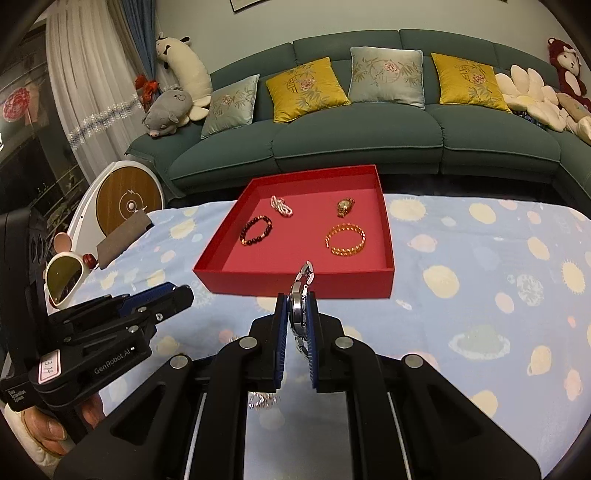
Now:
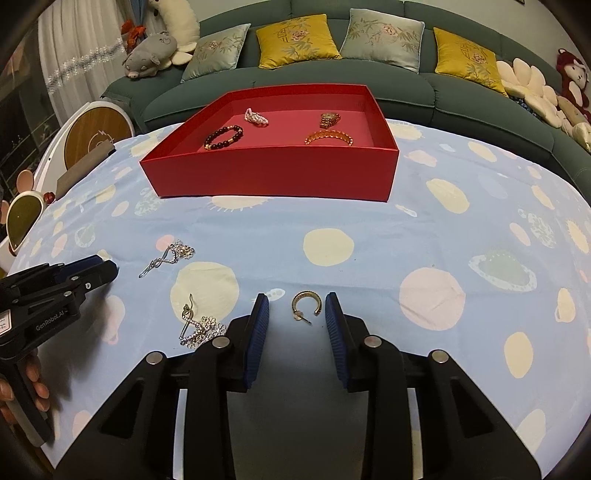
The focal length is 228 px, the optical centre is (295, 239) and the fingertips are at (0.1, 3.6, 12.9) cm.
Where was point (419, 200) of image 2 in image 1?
[415, 292]
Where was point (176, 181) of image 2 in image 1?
[225, 284]
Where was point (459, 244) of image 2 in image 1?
[443, 328]
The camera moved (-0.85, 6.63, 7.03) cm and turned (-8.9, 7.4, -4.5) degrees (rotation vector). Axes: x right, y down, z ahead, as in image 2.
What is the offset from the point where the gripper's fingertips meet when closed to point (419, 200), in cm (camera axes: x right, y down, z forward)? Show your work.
Same point in image 1: (415, 292)
Lens distortion: too large to triangulate
Estimated depth ≈ 17.7 cm
Right of the camera ≈ 10.9 cm
Down from the camera ≈ -3.4 cm
From the fingertips = (right, down, depth) - fingertips = (10.9, -3.4, 17.7) - (0.1, 3.6, 12.9) = (10.8, -7.0, 4.8) cm
Between the fingers? no
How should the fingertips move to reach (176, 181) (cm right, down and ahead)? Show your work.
Same point in image 1: (225, 284)
Lens distortion: too large to triangulate
Estimated depth ≈ 19.8 cm
Right of the camera ≈ -11.8 cm
Down from the camera ≈ -5.8 cm
From the fingertips = (right, down, depth) - fingertips = (-11.8, -5.8, 19.8) - (0.1, 3.6, 12.9) = (-11.9, -9.4, 6.9) cm
Between the fingers? no
